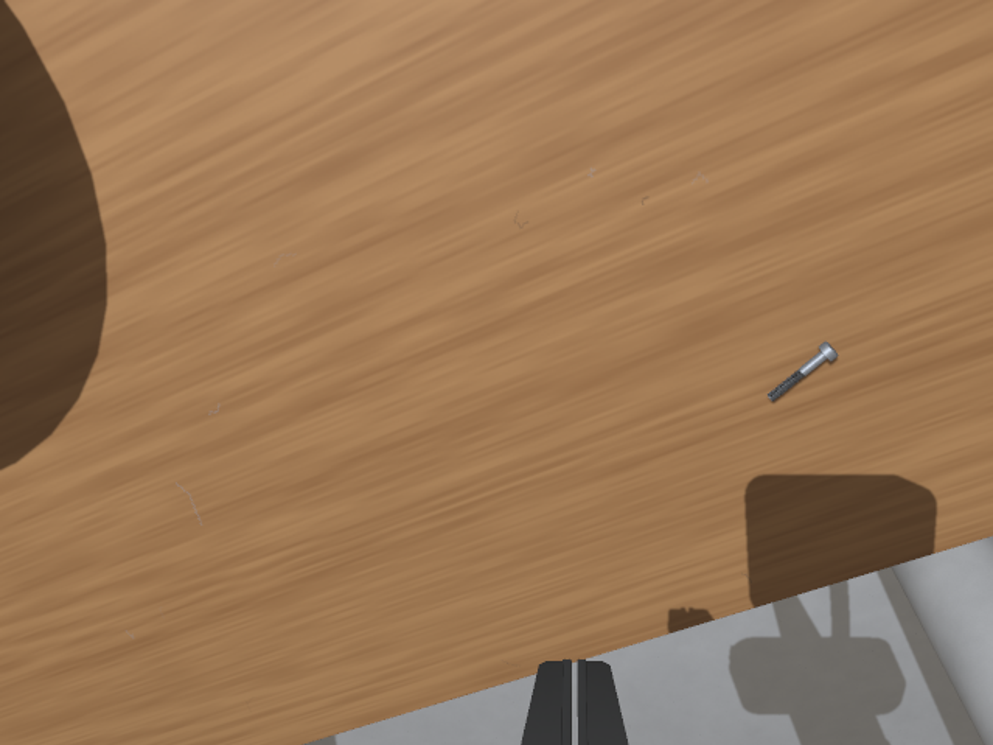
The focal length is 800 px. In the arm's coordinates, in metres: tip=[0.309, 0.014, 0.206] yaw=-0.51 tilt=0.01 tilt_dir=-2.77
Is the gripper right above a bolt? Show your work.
Bolt: pixel (804, 370)
Going straight down, the gripper lands at: (576, 385)
Offset right in the image ≈ 0.066 m
Offset up in the image ≈ 0.007 m
Image right, in the arm's axes = (cos(yaw), sin(yaw)) = (cos(-0.51), sin(-0.51)) = (0.873, -0.488)
Image up, in the arm's axes = (-sin(yaw), cos(yaw)) = (0.488, 0.873)
Move = offset right · image right + offset up · image up = 0.066 · (0.873, -0.488) + 0.007 · (0.488, 0.873) = (0.061, -0.026) m
New position = tip + move = (0.309, 0.014) + (0.061, -0.026) = (0.370, -0.012) m
Distance to move = √(0.061² + (-0.026)²) = 0.066 m
Lined up (within 0.02 m)? 0.066 ≥ 0.02, so no
